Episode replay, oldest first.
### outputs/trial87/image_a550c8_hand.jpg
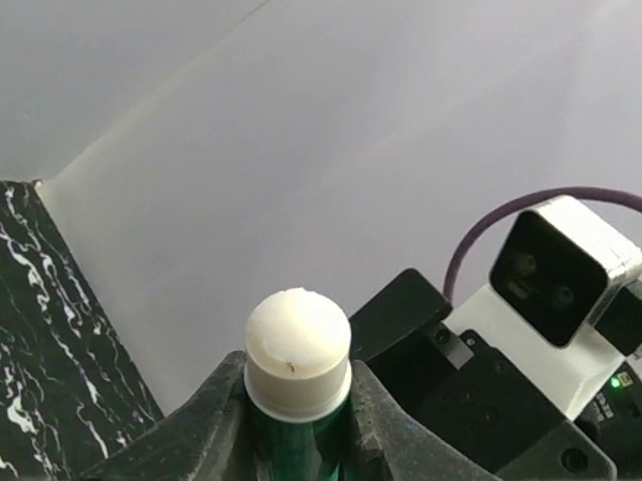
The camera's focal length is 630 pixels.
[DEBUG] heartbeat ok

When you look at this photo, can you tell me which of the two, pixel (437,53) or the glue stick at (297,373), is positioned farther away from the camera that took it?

Pixel (437,53)

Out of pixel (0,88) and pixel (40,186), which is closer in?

Pixel (0,88)

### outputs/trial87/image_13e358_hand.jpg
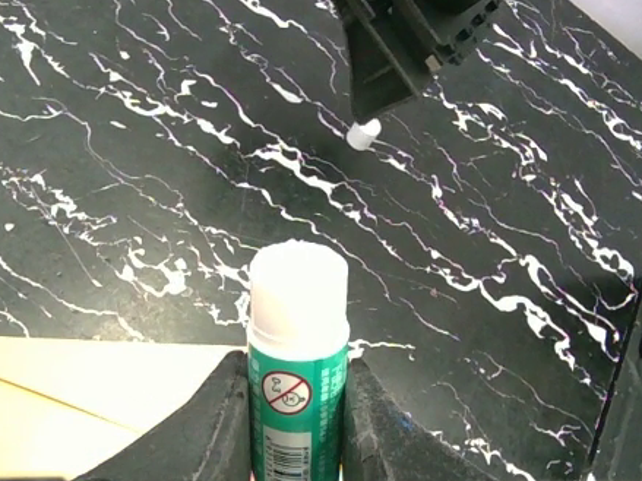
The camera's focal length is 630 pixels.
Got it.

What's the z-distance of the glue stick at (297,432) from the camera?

11.8 centimeters

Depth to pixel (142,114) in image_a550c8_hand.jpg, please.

89.5 centimeters

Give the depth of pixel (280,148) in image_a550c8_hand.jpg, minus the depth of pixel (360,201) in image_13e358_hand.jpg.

36.4 centimeters

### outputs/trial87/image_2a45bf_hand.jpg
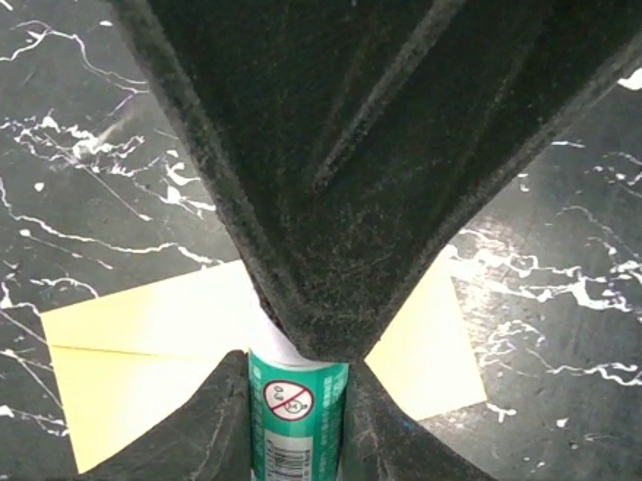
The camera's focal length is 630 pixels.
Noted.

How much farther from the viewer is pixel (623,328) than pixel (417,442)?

26.6 centimeters

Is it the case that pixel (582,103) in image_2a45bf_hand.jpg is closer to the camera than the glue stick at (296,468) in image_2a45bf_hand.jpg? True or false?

True

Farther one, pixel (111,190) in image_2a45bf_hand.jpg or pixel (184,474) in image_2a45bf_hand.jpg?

Pixel (111,190) in image_2a45bf_hand.jpg

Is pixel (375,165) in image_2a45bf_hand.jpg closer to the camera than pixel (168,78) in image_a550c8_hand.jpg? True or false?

True

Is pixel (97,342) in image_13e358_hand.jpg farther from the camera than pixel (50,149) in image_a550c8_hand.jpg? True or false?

False

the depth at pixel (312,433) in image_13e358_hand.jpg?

11.9 centimeters

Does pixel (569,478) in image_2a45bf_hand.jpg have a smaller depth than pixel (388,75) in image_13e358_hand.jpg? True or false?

True

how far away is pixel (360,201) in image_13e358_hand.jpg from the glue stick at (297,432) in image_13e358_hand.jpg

37.0 centimeters

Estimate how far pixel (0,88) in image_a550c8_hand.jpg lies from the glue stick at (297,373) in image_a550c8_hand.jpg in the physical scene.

68.4 centimeters

